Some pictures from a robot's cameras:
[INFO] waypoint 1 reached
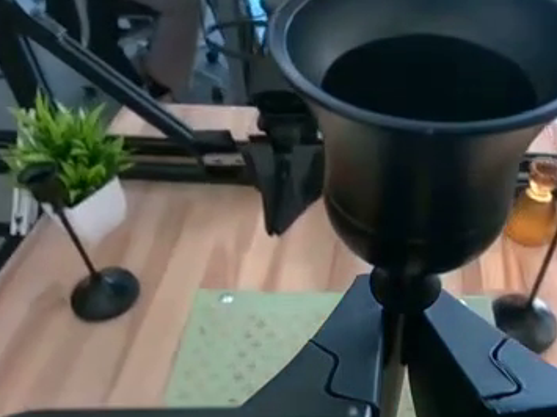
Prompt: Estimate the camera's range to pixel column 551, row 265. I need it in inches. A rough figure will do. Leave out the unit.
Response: 21

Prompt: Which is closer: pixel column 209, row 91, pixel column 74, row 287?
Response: pixel column 74, row 287

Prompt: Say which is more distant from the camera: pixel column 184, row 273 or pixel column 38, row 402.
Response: pixel column 184, row 273

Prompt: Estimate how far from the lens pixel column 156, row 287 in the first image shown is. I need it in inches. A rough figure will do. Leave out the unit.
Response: 23

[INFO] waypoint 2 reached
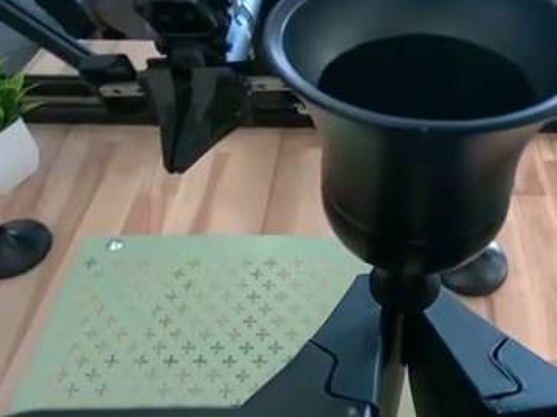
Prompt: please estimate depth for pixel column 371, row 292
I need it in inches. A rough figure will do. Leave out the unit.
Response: 4

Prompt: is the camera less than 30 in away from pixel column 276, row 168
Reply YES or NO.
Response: YES

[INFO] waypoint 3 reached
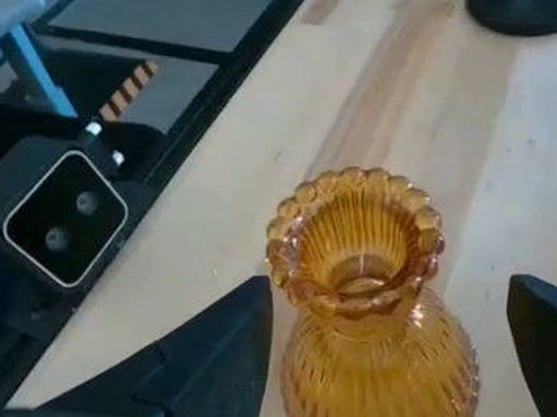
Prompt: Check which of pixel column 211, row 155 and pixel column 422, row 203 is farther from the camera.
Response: pixel column 211, row 155

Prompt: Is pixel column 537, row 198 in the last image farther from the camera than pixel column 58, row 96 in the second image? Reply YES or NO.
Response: NO

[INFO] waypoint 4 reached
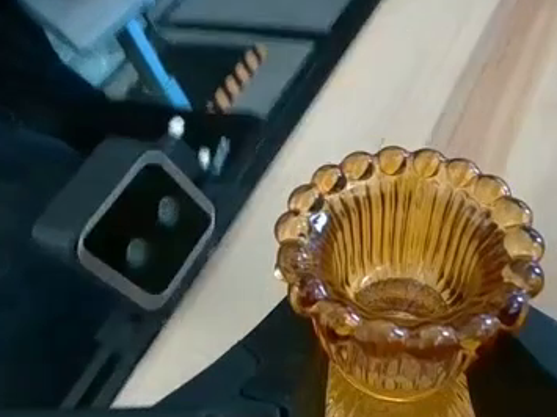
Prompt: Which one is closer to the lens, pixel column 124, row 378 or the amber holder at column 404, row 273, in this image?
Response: amber holder at column 404, row 273

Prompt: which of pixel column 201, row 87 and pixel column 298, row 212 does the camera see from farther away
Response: pixel column 201, row 87

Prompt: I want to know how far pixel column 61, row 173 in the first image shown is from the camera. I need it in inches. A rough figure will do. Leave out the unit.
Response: 22

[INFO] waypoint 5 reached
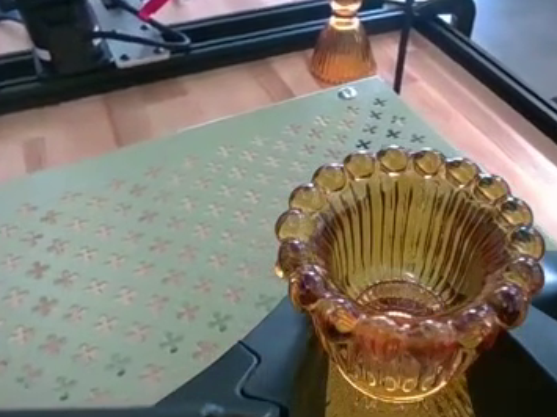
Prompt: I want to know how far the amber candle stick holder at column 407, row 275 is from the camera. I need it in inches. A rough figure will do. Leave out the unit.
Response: 4

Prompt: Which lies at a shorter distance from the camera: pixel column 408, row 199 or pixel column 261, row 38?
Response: pixel column 408, row 199

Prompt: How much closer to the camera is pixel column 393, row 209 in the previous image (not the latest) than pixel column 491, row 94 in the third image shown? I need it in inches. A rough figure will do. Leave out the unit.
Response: 6

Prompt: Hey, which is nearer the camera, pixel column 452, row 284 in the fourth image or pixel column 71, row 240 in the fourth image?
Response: pixel column 452, row 284 in the fourth image

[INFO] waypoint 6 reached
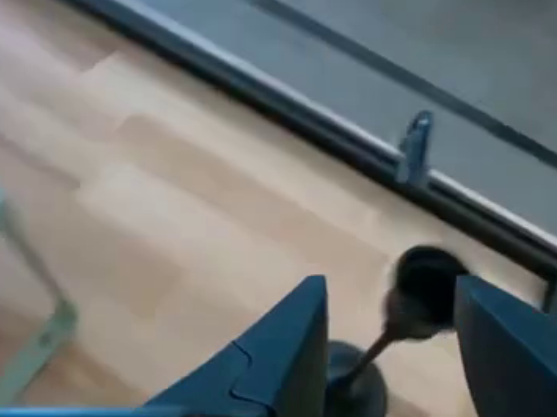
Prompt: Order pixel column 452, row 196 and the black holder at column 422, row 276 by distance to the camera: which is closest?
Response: black holder at column 422, row 276

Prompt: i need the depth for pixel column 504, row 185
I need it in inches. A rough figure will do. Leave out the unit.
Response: 60

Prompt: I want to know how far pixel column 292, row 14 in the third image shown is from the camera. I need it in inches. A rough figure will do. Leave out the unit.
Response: 13

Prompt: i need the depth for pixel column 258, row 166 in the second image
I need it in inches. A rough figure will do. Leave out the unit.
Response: 23

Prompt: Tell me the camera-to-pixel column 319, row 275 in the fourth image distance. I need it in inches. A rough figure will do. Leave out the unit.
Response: 3

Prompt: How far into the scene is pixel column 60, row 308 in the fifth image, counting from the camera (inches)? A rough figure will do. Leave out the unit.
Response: 7

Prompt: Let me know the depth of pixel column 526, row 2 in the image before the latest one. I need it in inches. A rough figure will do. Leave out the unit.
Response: 99

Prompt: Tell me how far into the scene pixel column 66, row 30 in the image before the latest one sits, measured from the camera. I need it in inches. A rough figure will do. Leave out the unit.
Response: 19

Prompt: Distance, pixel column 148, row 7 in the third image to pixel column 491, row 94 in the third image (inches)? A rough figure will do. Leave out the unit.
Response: 80

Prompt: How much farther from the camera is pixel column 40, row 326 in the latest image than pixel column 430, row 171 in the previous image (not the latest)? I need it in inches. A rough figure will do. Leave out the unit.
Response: 9

